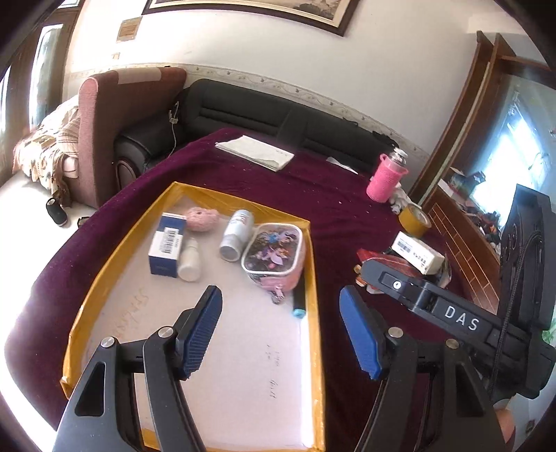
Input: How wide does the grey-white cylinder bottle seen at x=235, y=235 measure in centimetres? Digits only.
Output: 3.5
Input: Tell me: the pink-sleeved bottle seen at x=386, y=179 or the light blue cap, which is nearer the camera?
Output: light blue cap
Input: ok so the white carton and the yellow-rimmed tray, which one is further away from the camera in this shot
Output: white carton
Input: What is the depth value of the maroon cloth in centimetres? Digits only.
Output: 52.7
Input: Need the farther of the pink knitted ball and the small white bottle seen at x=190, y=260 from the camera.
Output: pink knitted ball
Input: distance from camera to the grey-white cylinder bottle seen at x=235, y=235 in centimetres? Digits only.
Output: 26.9
